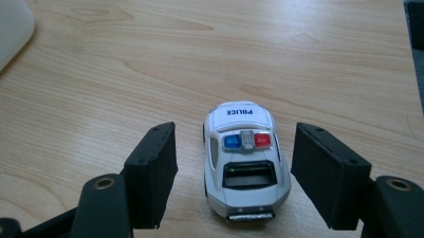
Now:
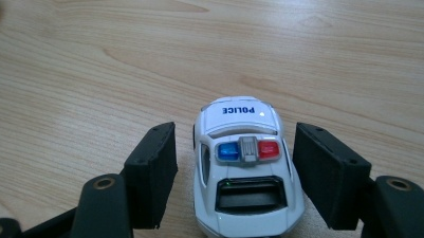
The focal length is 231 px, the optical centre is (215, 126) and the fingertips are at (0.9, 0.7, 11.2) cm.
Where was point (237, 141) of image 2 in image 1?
[238, 134]
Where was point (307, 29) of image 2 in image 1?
[297, 44]
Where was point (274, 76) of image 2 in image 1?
[269, 84]
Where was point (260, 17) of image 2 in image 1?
[257, 34]
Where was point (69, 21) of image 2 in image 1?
[94, 38]
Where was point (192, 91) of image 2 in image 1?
[201, 97]
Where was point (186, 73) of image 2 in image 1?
[195, 82]
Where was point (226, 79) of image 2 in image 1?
[229, 87]
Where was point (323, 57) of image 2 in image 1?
[310, 68]
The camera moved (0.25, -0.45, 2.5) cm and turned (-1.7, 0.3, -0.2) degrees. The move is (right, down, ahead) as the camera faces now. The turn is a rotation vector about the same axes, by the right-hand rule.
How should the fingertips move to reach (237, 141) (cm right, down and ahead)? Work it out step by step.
Same point in image 1: (238, 134)
Lens distortion: small
With the camera's turn undone = (238, 134) rotated by (1.7, -0.3, 0.2) degrees = (237, 127)
Disparity in y = 127 - 141 = -14 px
Pixels from centre = 127 - 126 = 1 px
Depth = (focal length × move down - pixels from centre × move ahead) / disparity = (231 × (-0.45) - 1 × 2.5) / (-14) = (-103.95 - 2.5) / (-14) = -106.45 / (-14) = 7.6 cm
Right of the camera = (x - centre x) × depth / focal length = (237 - 215) × 7.6 / 231 = 0.7 cm
Down from the camera = (y - centre y) × depth / focal length = (141 - 126) × 7.6 / 231 = 0.5 cm
Offset = (right, down, depth) - fingertips = (0.7, 0.5, 7.6) - (0.9, 0.7, 11.2) = (-0.2, -0.2, -3.6) cm
Between the fingers? maybe
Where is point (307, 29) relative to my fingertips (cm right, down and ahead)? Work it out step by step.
Same point in image 1: (297, 44)
Lens distortion: small
With the camera's turn undone = (297, 44) rotated by (1.7, -0.3, 0.2) degrees = (297, 37)
Disparity in x = 297 - 307 = -10 px
Pixels from centre = 297 - 215 = 82 px
Depth = (focal length × move right - pixels from centre × move ahead) / disparity = (231 × 0.25 - 82 × 2.5) / (-10) = (57.75 - 205) / (-10) = -147.25 / (-10) = 14.7 cm
Right of the camera = (x - centre x) × depth / focal length = (307 - 215) × 14.7 / 231 = 5.9 cm
Down from the camera = (y - centre y) × depth / focal length = (29 - 126) × 14.7 / 231 = -6.2 cm
Offset = (right, down, depth) - fingertips = (5.9, -6.2, 14.7) - (0.9, 0.7, 11.2) = (5.0, -6.9, 3.5) cm
Between the fingers? no
